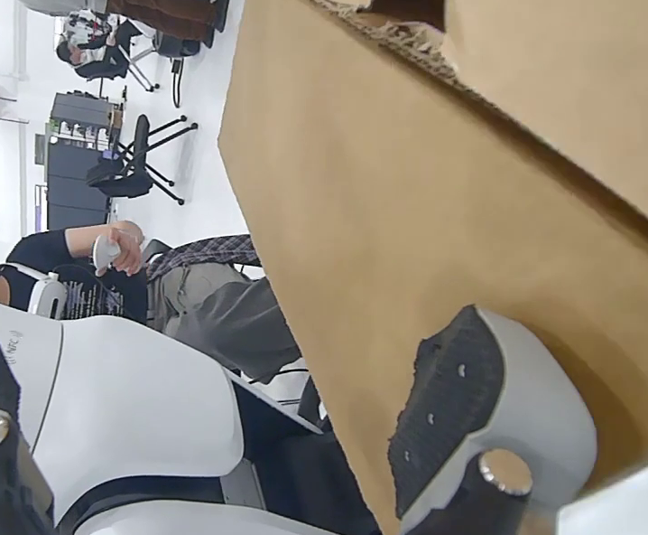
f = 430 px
<question>Work out how far pixel [98, 368] is from the camera's viewpoint.</question>
<answer>33.9 centimeters</answer>
<question>Report the depth value at pixel [89, 531].</question>
<answer>31.4 centimeters</answer>
<question>Which has the lower depth value, pixel [374, 131] or pixel [546, 261]?</question>
<answer>Pixel [546, 261]</answer>
<question>Which one is closer up, pixel [641, 156] or pixel [369, 50]?</question>
<answer>Pixel [641, 156]</answer>
<question>What's the depth of pixel [528, 424] in this frame?</question>
<answer>8.1 centimeters</answer>
<question>Kindly provide the distance between pixel [641, 156] and pixel [369, 50].</question>
<answer>10.2 centimeters</answer>
